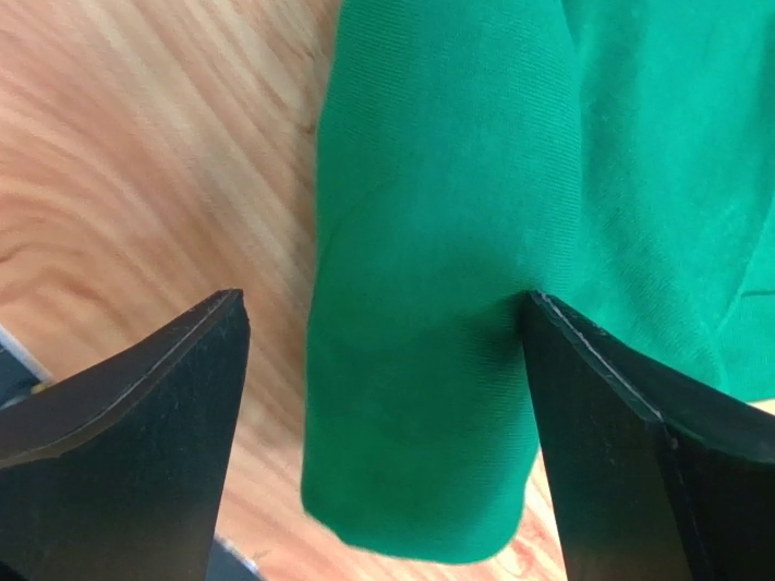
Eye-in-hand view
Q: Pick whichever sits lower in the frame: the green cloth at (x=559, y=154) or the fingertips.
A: In the frame, the fingertips appear lower than the green cloth at (x=559, y=154).
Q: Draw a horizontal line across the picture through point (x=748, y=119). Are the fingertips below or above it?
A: In the picture, the fingertips are below point (x=748, y=119).
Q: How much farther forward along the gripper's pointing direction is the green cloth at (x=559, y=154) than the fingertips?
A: It's 3.1cm.
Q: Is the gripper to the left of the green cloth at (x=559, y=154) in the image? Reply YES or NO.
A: YES
